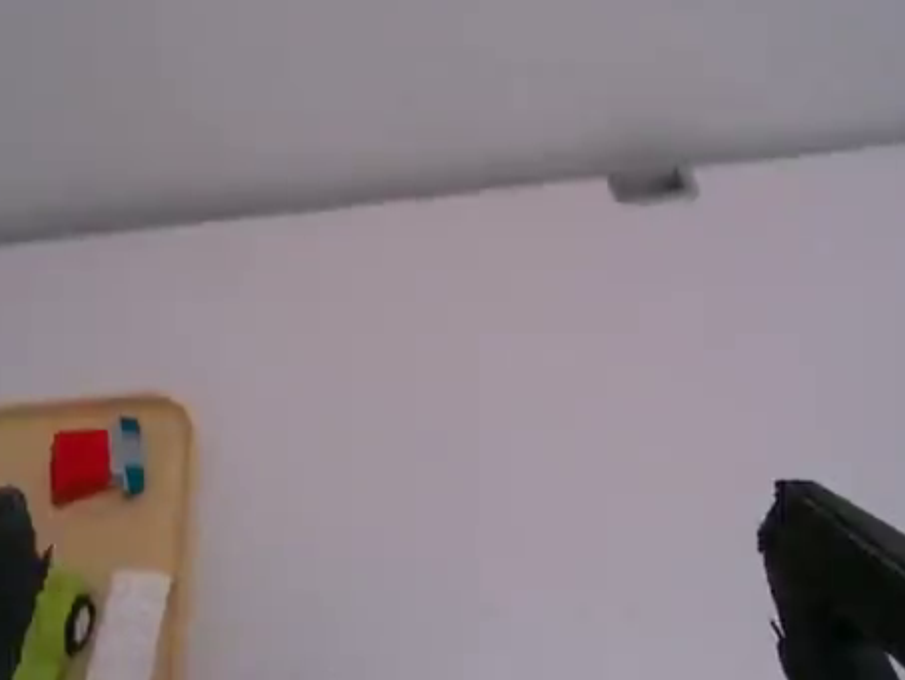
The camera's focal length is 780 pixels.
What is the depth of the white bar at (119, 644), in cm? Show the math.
Real size ≈ 3.3 cm
Endpoints: (95, 638), (157, 655)
Size in pixels = √((157 − 95)² + (655 − 638)²) = 64 px
Depth = focal length × real size / size in pixels = 780 × 3.3 / 64 = 40.2 cm
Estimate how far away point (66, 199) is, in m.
0.588
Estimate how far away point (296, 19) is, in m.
0.501
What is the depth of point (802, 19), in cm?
55.4
